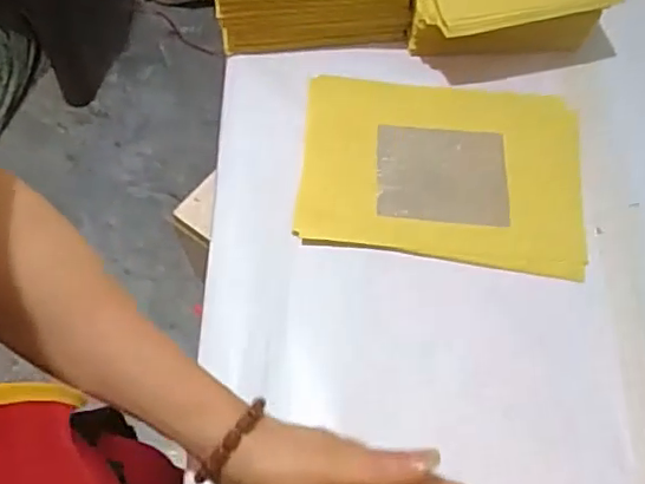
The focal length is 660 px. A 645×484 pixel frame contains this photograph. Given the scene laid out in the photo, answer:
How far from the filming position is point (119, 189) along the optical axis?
1600 mm

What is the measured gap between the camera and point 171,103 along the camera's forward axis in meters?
1.70

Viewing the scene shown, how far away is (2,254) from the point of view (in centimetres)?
31.3

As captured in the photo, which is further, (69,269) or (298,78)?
(298,78)

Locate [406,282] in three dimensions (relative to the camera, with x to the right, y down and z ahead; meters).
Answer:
(0.068, 0.033, 0.531)

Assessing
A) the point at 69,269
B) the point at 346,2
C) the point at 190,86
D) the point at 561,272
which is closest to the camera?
the point at 69,269

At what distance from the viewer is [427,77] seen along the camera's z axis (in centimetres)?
60.1

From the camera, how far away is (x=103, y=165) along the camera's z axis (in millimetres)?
1620

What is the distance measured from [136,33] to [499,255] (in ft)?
5.64

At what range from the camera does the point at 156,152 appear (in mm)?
1629

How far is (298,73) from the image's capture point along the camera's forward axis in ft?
1.96

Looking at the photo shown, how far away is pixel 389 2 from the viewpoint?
566 millimetres

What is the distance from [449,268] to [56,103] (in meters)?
1.49

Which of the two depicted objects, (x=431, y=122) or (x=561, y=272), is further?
(x=431, y=122)

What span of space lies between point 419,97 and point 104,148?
1255 millimetres

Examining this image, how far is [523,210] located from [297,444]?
0.940 ft

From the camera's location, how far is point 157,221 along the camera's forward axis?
1.59m

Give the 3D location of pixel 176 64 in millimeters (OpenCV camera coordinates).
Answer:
(-379, -461, 1716)

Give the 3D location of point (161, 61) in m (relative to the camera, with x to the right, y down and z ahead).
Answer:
(-0.429, -0.479, 1.760)

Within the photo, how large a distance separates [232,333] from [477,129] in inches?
10.98

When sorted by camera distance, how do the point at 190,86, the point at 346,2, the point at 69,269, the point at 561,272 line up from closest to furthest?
the point at 69,269 < the point at 561,272 < the point at 346,2 < the point at 190,86

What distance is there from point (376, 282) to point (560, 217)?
15.5 centimetres

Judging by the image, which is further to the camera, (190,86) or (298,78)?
(190,86)
